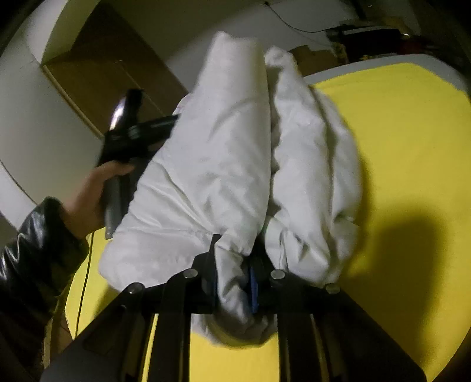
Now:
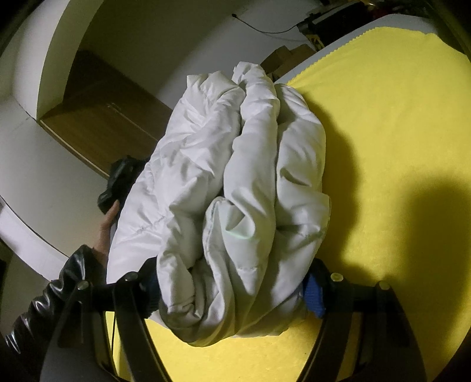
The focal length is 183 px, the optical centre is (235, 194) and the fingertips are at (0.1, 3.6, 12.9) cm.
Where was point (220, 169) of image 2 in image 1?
[268, 184]
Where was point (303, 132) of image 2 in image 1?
[349, 162]
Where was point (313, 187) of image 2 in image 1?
[352, 219]
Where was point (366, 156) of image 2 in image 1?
[381, 185]
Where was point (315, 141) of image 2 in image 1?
[358, 173]
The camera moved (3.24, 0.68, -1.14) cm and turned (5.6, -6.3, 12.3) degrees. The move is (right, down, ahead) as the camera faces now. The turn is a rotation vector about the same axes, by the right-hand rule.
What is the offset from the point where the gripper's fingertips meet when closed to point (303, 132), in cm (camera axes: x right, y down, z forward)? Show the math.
In image 1: (349, 162)
Lens distortion: too large to triangulate
Depth by eye: about 12.9 cm
Right of the camera: about 5.3 cm
Down from the camera: about -4.8 cm
From the fingertips = (right, down, depth) - fingertips = (5.3, -4.8, 12.9) - (0.1, 3.6, 12.9) = (5.2, -8.4, 0.0) cm
Would closing now pinch that exact spot? no
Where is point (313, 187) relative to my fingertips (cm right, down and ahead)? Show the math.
In image 1: (352, 219)
Lens distortion: too large to triangulate
Depth by eye: about 11.1 cm
Right of the camera: about 5.0 cm
Down from the camera: about -0.5 cm
From the fingertips = (right, down, depth) - fingertips = (5.0, -0.5, 11.1) - (0.1, 3.6, 12.9) = (4.9, -4.1, -1.8) cm
Would closing now pinch that exact spot? no
